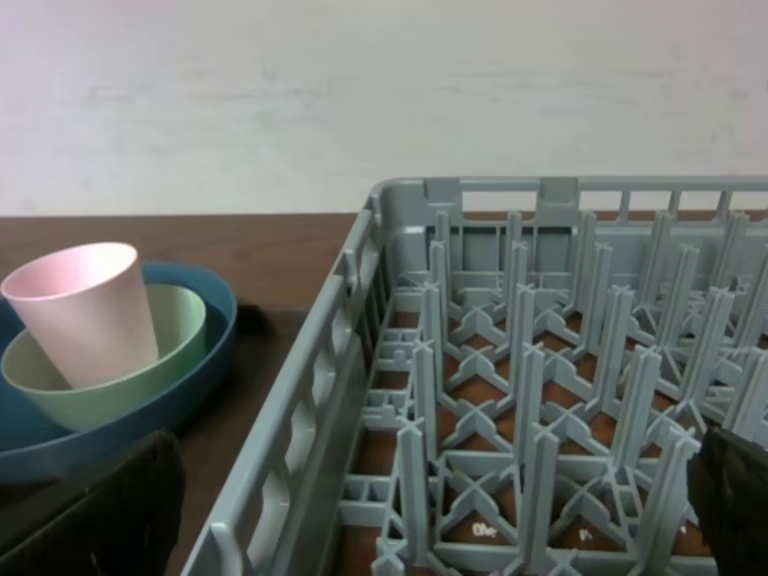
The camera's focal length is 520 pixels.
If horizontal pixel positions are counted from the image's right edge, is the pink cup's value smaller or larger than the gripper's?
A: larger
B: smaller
A
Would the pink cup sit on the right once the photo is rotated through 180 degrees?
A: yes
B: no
A
